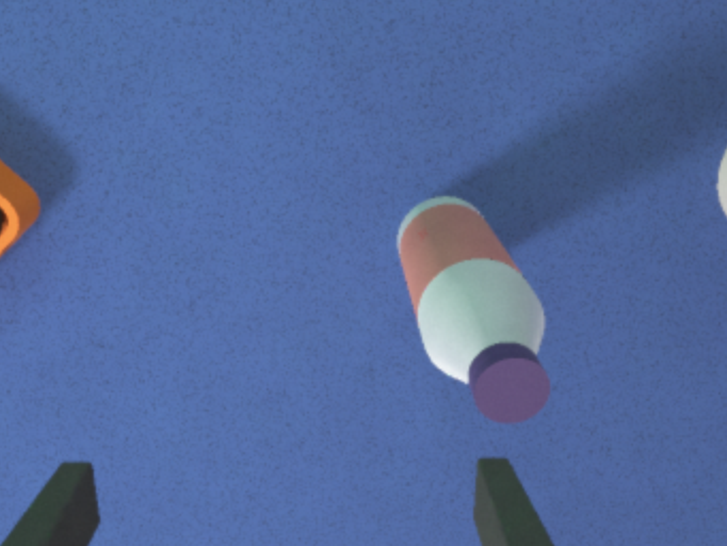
In terms of distance to the camera, which is greater: point (337, 335) or the bottle at (474, 308)?
Answer:
point (337, 335)
How far is it from the bottle at (474, 308) over to point (333, 288)?
Answer:
around 158 mm
What's the distance to point (192, 457) from the camera position?
Answer:
around 484 mm
Point (333, 288) is how far from the camera?
Answer:
around 439 mm
Point (39, 463) is how far from the camera?
Answer:
around 480 mm
At what distance from the camera does point (629, 220) appear?
Answer:
around 431 mm
Measure point (216, 382) to point (337, 335), straight line.
Answer:
around 90 mm
